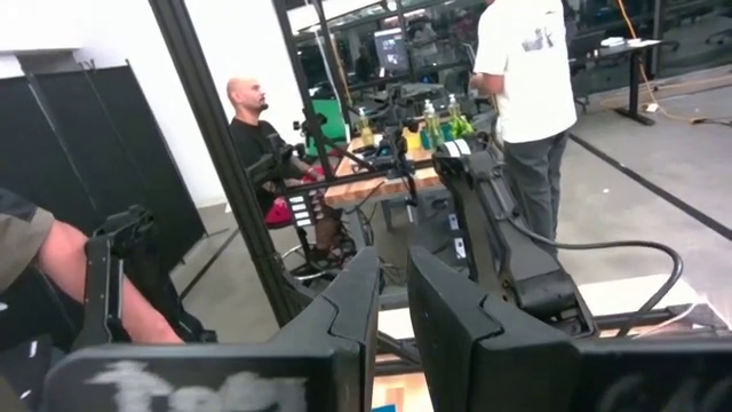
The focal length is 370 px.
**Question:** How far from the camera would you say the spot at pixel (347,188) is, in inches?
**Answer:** Estimated at 68.7 inches.

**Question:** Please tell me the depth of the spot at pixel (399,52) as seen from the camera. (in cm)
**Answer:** It's about 304.4 centimeters away.

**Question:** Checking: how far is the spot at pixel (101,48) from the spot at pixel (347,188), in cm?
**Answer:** ~303.8 centimeters

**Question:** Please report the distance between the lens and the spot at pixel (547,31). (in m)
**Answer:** Around 1.468 meters.

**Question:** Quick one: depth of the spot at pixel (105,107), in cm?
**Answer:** About 280.6 centimeters from the camera.

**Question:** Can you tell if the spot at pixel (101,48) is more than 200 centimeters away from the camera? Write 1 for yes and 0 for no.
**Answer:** 1

